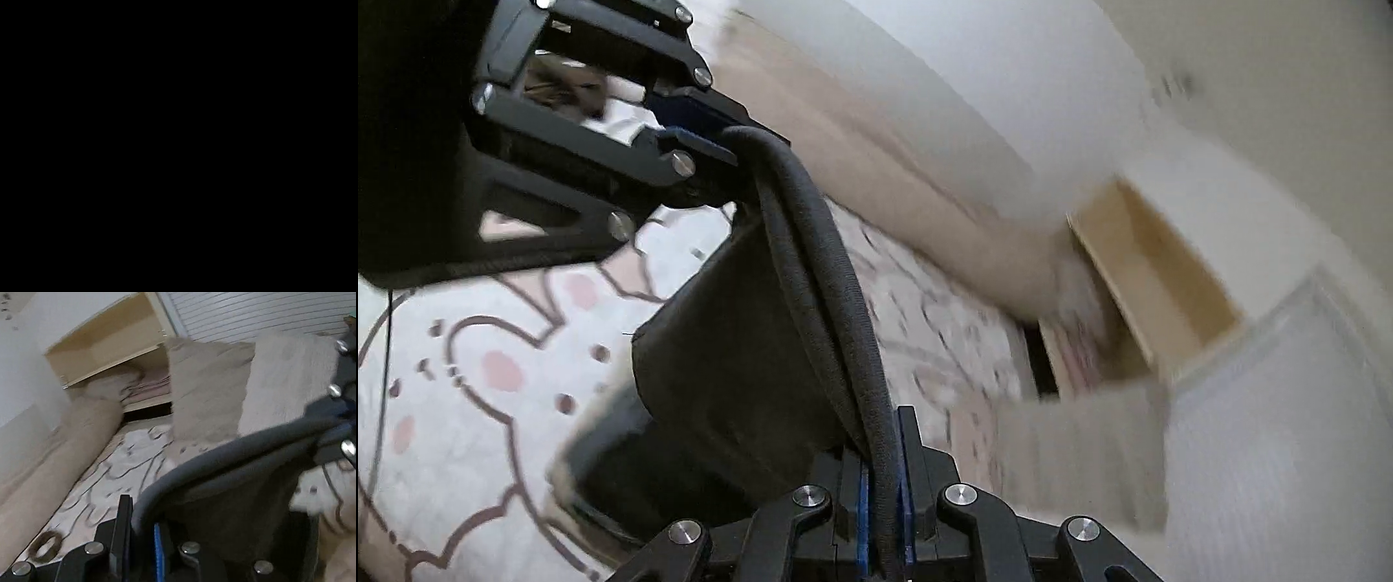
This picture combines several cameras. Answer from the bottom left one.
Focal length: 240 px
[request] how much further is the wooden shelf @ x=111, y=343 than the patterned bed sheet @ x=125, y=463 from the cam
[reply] Approximately 445 mm.
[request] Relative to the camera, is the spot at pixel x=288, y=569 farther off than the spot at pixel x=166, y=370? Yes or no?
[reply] No.
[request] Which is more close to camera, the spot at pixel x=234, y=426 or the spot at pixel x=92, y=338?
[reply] The spot at pixel x=234, y=426 is nearer.
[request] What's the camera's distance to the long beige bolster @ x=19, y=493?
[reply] It's roughly 791 mm from the lens.
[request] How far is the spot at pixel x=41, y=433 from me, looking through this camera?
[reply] Estimated at 1160 mm.
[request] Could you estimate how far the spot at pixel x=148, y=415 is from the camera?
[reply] Its depth is about 1292 mm.
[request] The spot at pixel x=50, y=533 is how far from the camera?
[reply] Approximately 686 mm.
